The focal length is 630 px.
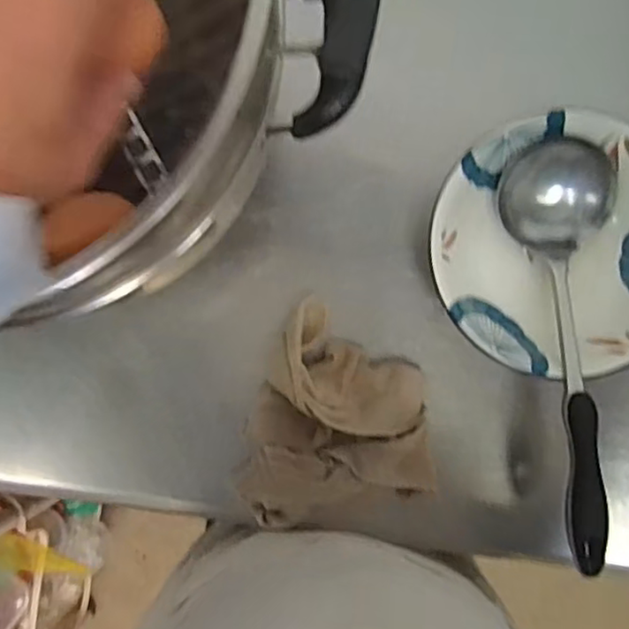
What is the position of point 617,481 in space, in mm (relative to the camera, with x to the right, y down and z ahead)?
(267, 147, 556)

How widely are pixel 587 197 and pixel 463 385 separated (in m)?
0.186

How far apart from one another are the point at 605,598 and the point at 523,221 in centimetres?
115.0

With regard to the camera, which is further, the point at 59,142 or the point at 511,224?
the point at 511,224

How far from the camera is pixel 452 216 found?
1.661ft

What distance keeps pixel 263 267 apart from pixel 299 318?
7.5 cm

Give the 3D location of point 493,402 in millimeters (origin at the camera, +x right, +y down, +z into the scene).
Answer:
(156, 76, 550)

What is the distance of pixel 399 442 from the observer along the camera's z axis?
0.524 m

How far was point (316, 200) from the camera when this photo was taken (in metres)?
0.560

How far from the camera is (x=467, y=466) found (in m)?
0.565

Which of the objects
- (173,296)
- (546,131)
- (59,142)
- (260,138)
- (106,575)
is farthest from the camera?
(106,575)

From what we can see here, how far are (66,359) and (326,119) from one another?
35.2 cm

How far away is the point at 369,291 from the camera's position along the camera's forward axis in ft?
1.850

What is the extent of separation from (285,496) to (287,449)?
4.3 cm

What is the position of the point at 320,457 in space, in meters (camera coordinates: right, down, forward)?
(0.005, 0.116, 0.514)

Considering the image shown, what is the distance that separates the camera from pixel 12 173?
0.640 ft

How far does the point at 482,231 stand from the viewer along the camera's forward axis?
51.9cm

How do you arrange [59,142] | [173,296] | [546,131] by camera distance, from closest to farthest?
[59,142] → [546,131] → [173,296]

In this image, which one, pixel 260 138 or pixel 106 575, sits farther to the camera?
pixel 106 575

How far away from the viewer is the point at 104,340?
0.562 meters

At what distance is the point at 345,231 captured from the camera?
1.843 feet

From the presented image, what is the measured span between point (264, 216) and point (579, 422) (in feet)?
1.004

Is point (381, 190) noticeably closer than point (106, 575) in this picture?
Yes
